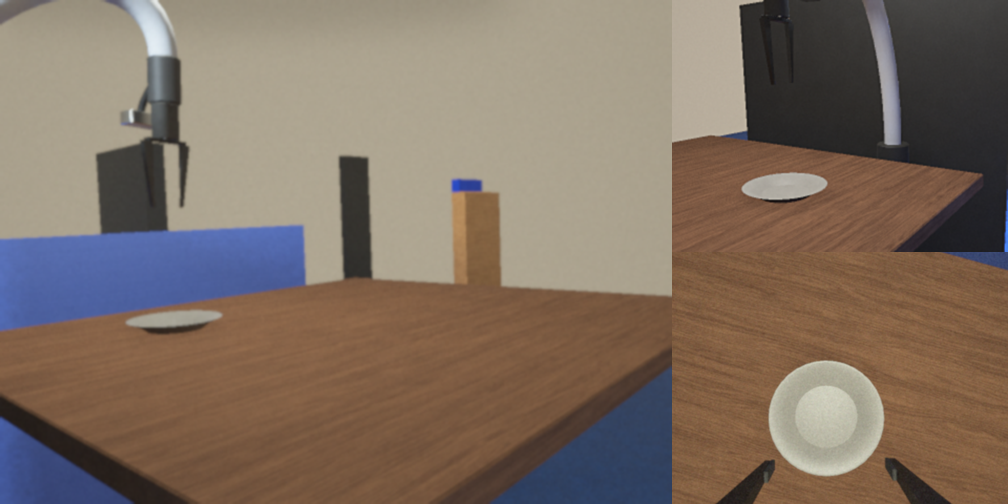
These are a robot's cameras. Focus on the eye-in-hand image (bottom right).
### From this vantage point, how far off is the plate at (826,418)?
35.1 cm.

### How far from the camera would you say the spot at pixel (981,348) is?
36.6 cm.

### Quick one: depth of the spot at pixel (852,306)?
35.6 cm.

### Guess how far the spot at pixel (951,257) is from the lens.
36.4 cm.

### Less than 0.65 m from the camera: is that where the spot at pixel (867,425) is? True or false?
True.

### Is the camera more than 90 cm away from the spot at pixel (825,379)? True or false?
False.

